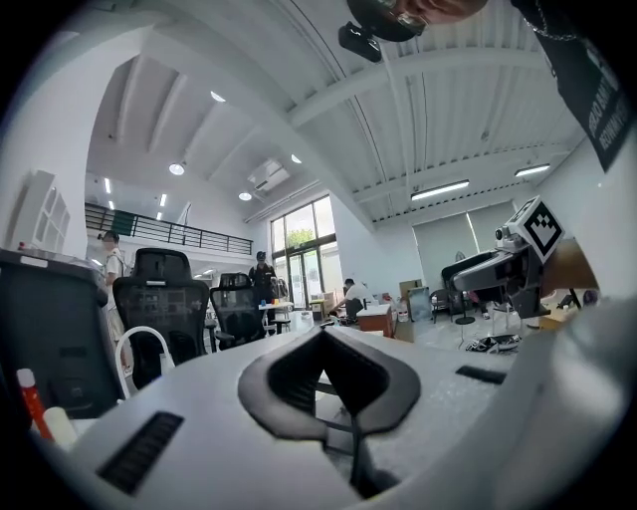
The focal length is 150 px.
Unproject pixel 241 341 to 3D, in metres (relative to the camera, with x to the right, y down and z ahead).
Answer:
(-0.752, 0.845, 1.236)

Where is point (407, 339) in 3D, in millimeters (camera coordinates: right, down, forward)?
(1600, 1556, 2290)

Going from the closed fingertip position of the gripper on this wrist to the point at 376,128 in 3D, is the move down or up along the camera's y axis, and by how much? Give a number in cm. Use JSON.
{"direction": "up", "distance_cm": 161.0}

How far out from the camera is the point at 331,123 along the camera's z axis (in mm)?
1390

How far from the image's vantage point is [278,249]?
7133 mm

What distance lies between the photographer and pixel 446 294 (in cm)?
304.1

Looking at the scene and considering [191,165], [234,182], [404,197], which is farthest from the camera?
[234,182]

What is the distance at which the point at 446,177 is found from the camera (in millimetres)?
2256

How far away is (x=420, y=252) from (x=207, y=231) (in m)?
8.164

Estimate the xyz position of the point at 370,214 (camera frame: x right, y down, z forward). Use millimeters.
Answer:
(1453, -1109, 4070)

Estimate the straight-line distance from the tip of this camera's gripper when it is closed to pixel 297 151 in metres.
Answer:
1.861

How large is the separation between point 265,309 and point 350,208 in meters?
2.491

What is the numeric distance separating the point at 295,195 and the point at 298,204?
0.477 m

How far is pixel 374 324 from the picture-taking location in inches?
74.95

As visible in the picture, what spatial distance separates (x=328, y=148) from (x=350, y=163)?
1.584 ft

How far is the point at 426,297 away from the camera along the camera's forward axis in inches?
127.31

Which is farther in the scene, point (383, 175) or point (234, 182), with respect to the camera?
point (234, 182)

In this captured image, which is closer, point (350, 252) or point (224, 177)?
point (350, 252)

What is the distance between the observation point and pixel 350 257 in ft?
16.248

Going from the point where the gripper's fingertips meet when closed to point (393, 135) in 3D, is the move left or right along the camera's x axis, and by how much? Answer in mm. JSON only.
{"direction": "right", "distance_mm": 980}

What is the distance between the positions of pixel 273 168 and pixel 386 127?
15.778ft

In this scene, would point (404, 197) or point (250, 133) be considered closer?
point (404, 197)

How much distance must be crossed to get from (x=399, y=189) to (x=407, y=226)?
2103mm

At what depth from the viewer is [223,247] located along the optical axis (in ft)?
20.558

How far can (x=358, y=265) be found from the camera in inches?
188.71

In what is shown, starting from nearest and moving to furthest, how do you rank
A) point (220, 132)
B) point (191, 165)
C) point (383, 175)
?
point (383, 175) < point (220, 132) < point (191, 165)

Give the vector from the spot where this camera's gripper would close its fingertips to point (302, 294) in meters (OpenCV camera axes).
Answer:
(-0.738, 1.657, 6.057)
